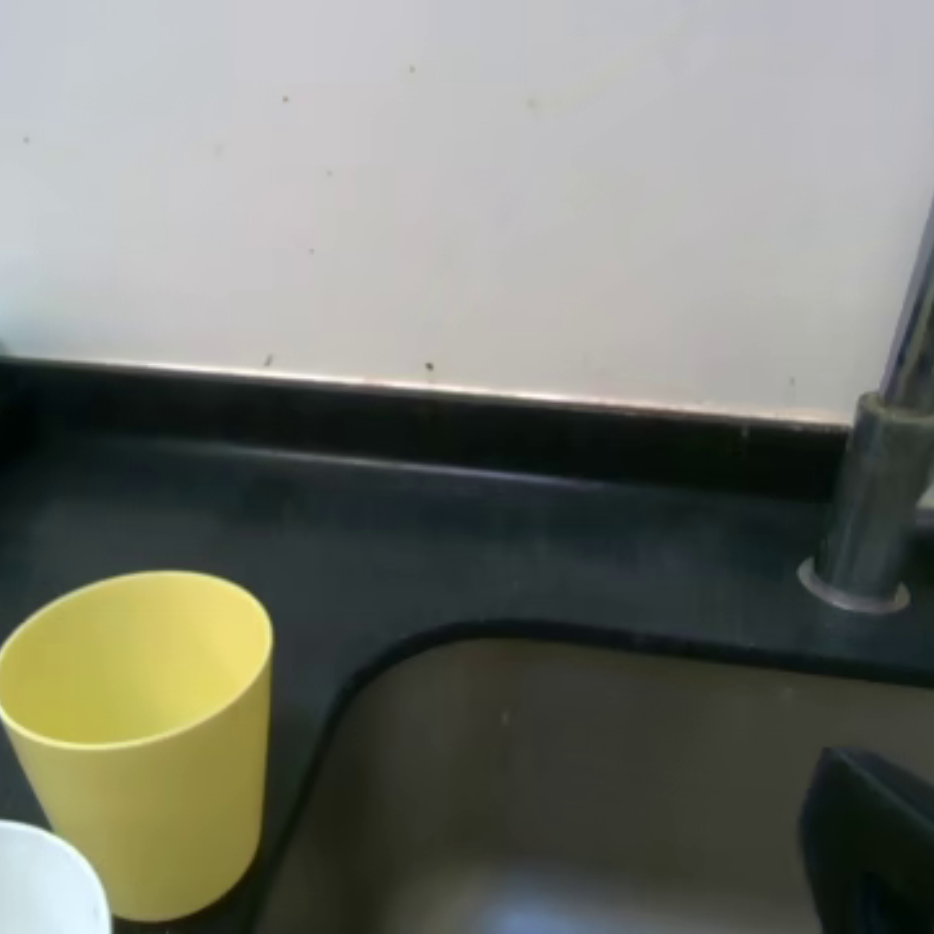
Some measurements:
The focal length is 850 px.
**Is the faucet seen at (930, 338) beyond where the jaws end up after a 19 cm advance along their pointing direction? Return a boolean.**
true

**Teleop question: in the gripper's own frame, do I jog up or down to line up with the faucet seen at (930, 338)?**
down

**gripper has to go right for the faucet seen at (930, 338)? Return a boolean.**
true

